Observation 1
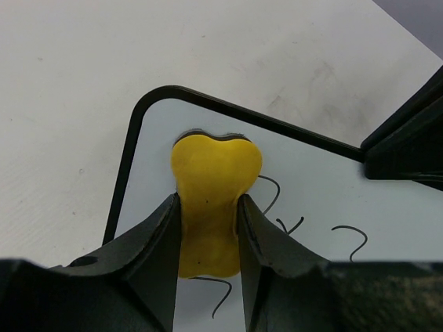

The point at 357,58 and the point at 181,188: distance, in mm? about 377 millimetres
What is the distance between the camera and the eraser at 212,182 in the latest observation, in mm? about 136 millimetres
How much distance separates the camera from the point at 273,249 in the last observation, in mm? about 83 millimetres
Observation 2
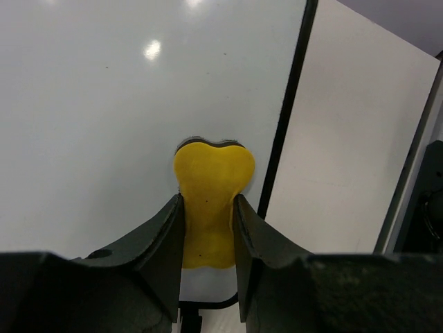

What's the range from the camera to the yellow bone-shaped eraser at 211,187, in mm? about 136 millimetres
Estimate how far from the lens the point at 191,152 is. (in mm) about 131 millimetres
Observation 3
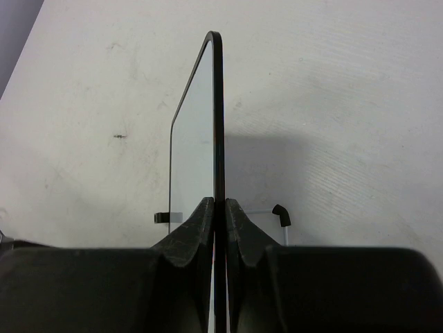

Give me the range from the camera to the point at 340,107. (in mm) about 288 millimetres
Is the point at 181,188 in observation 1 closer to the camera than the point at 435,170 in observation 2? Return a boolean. true
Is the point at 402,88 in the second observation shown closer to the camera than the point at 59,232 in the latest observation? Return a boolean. true
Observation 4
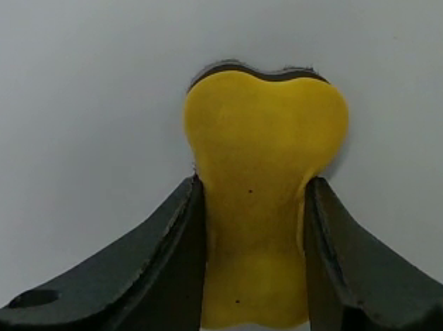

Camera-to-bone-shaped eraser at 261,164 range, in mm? about 136 millimetres
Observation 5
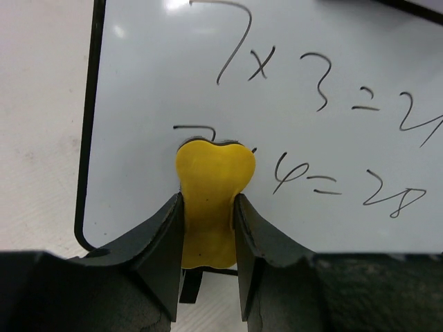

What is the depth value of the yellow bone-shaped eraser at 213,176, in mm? about 135 millimetres
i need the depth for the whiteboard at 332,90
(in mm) about 173 millimetres
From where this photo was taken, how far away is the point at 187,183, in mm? about 135 millimetres
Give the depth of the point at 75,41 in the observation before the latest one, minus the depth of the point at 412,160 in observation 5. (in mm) -32 millimetres
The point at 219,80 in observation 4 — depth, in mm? about 130 millimetres
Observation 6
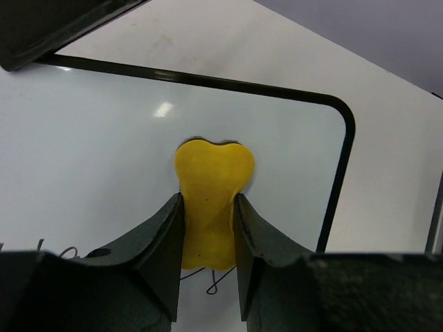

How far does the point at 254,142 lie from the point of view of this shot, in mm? about 156 millimetres
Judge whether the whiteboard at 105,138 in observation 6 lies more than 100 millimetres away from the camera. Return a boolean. true
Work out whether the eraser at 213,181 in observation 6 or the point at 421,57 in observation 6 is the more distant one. the point at 421,57 in observation 6
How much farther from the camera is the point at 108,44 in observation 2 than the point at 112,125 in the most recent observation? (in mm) 29 millimetres
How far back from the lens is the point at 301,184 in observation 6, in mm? about 165 millimetres
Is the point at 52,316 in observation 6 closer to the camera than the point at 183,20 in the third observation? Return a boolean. true
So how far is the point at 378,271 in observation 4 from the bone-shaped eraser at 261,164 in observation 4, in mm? about 56 millimetres
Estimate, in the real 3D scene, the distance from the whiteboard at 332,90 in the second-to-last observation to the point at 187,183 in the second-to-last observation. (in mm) about 112 millimetres
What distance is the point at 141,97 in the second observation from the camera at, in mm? about 188 millimetres
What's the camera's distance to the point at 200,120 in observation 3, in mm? about 189 millimetres
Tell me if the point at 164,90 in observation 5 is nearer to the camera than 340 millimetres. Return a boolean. true
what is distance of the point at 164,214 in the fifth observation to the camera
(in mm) about 110 millimetres
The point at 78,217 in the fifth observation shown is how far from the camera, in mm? about 184 millimetres
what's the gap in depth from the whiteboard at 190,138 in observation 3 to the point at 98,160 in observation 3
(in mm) about 212 millimetres
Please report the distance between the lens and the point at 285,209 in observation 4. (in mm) about 139 millimetres
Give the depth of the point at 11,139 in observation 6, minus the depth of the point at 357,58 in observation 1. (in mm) -263 millimetres
